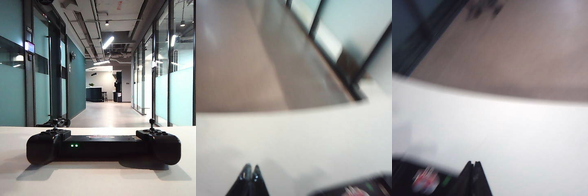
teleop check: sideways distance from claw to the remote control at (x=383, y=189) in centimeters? Right by 22.1 centimeters
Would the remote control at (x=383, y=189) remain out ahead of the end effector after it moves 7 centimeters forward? Yes
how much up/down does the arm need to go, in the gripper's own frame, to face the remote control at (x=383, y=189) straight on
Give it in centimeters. Down by 23.7 centimeters
